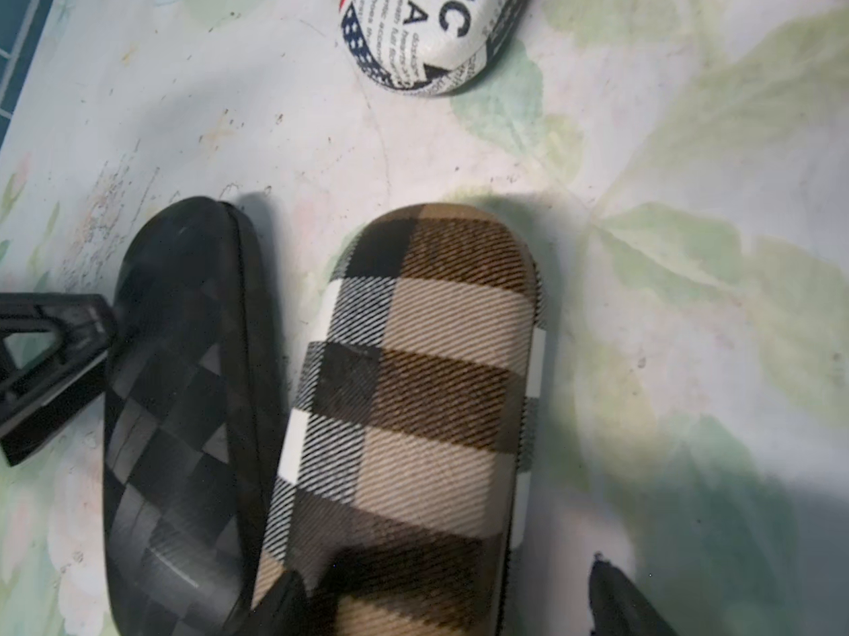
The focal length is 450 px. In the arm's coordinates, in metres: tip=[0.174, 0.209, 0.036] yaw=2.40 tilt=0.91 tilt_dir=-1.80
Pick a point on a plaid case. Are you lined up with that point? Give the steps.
Plaid case: pixel (412, 414)
Going straight down, the gripper lands at: (445, 583)
Gap right in the image ≈ -0.006 m
Gap up in the image ≈ 0.032 m
Image right, in the arm's axes = (cos(yaw), sin(yaw)) = (cos(2.40), sin(2.40)) = (-0.737, 0.675)
Image up, in the arm's axes = (-sin(yaw), cos(yaw)) = (-0.675, -0.737)
Move = gap right · image right + gap up · image up = -0.006 · (-0.737, 0.675) + 0.032 · (-0.675, -0.737) = (-0.017, -0.028) m
New position = tip + move = (0.174, 0.209) + (-0.017, -0.028) = (0.157, 0.181) m
Distance to move = √((-0.017)² + (-0.028)²) = 0.033 m
Lined up (within 0.02 m)? 0.033 ≥ 0.02, so no
